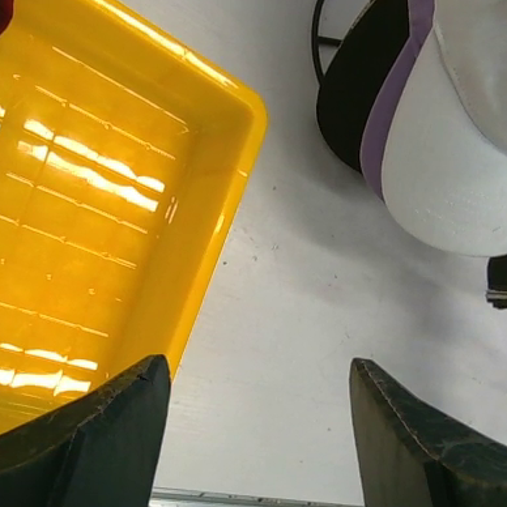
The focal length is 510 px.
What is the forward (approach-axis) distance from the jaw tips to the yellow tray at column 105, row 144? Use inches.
Roughly 8.1 in.
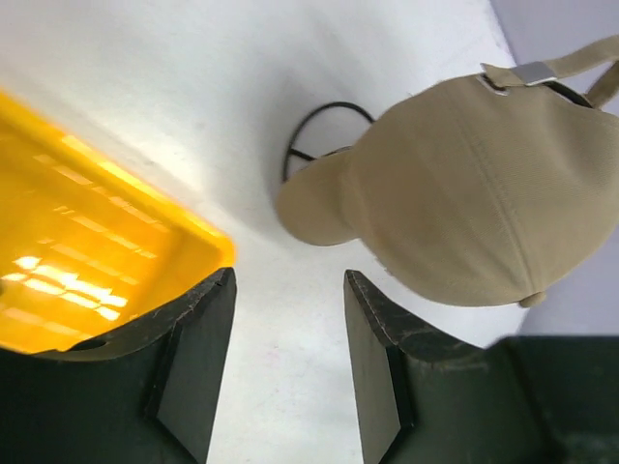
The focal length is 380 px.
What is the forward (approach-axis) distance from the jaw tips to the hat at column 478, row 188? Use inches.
Roughly 2.6 in.
